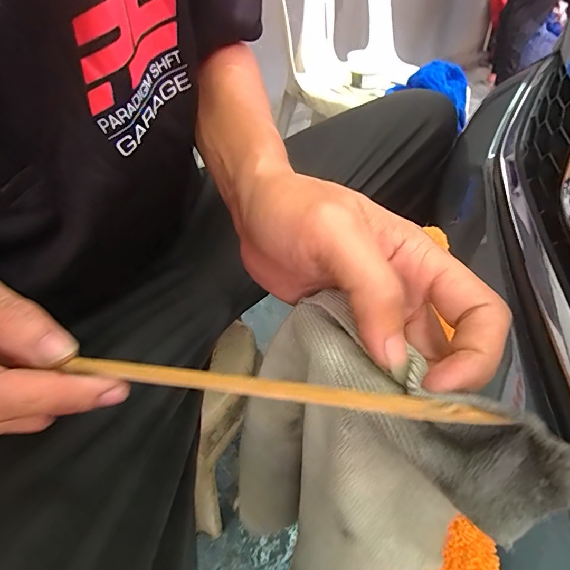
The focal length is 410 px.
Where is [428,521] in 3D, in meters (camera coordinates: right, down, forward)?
(0.061, 0.100, 0.176)

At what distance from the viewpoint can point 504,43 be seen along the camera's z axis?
76.92 inches

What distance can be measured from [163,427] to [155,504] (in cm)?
6.4

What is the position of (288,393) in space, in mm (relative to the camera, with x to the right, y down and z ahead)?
(2, 41, 157)

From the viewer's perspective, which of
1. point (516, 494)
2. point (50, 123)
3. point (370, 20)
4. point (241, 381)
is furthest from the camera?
point (370, 20)

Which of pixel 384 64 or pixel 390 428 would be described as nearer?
pixel 390 428

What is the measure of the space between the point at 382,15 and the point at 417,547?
117.0cm

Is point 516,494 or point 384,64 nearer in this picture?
point 516,494

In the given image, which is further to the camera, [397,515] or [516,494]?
[397,515]

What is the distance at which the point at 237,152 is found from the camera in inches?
10.26

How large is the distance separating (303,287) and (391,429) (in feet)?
0.33

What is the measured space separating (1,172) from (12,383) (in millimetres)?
149

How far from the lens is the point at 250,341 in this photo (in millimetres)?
603

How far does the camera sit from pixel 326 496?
0.655ft

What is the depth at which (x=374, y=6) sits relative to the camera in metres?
1.01

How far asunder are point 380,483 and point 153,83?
0.27 metres

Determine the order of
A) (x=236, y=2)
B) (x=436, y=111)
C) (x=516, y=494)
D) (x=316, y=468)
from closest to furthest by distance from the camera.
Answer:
1. (x=516, y=494)
2. (x=316, y=468)
3. (x=236, y=2)
4. (x=436, y=111)

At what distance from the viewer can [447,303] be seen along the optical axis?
17.4 cm

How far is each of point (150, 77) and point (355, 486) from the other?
0.26m

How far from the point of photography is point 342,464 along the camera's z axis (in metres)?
0.18

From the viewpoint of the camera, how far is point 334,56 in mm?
1060

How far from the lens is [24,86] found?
0.23 meters

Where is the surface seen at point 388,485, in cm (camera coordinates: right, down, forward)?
(4.4, 8.5, 17.6)
